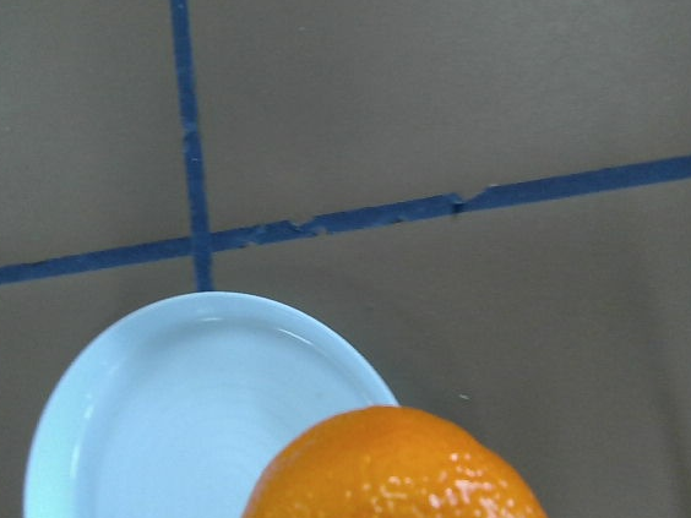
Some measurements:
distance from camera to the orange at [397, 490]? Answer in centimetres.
10.0cm

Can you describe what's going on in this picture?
A shiny orange, fruit-like object is at the bottom of the view, overlapping a plain pale plate. The plate rests on a grey-brown surface marked with crossing strips of blue that look like tape.

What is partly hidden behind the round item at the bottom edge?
the pale plate

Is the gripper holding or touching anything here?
No gripper fingers are visible, so it isn't clear whether anything is being held or touched.

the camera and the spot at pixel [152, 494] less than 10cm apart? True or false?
false

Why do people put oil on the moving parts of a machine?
Oil reduces friction, so the parts move smoothly and wear out more slowly.

